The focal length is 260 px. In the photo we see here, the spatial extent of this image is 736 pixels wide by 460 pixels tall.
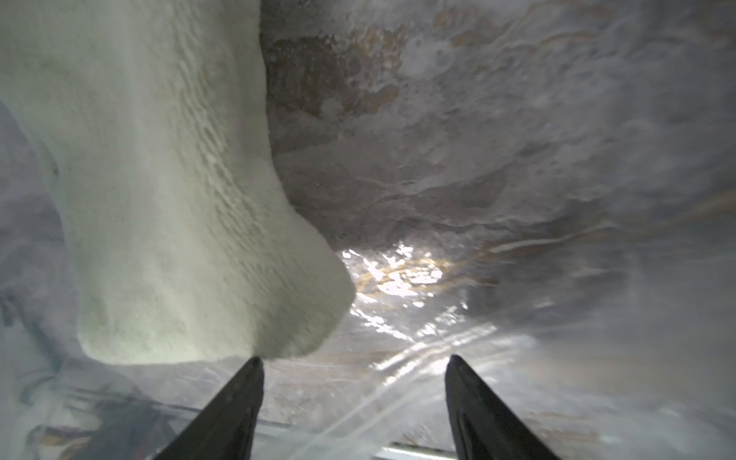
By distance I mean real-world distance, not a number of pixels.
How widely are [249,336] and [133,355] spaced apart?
0.09 meters

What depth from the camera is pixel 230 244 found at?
0.276 feet

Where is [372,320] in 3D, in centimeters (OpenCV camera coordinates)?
(0.6, 4.4, 13.3)

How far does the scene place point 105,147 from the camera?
11.7 cm

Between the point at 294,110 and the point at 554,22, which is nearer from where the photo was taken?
the point at 554,22

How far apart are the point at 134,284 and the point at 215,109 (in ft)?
0.33

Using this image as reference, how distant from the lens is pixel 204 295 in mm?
95

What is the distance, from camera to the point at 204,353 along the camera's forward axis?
10.6 cm

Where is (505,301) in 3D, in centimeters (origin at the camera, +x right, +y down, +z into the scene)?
(5.9, 2.8, 10.5)

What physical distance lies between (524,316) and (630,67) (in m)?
0.08

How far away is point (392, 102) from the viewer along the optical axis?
3.83 inches

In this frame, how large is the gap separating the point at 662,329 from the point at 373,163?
11.5 cm

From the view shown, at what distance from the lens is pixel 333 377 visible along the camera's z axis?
15.8 centimetres

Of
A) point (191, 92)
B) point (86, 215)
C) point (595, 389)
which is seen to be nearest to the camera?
point (191, 92)

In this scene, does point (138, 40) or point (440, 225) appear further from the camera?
point (440, 225)

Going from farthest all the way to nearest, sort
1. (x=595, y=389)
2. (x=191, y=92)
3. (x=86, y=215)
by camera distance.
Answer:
(x=86, y=215) > (x=595, y=389) > (x=191, y=92)

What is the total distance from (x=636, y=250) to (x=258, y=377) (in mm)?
130

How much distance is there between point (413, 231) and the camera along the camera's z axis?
4.32 inches

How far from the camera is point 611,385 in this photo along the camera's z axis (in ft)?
0.33

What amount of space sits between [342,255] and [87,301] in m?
0.14

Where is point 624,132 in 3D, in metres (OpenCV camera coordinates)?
(0.079, -0.027, 0.077)

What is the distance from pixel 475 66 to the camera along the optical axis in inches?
3.36

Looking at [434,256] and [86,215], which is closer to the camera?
[434,256]
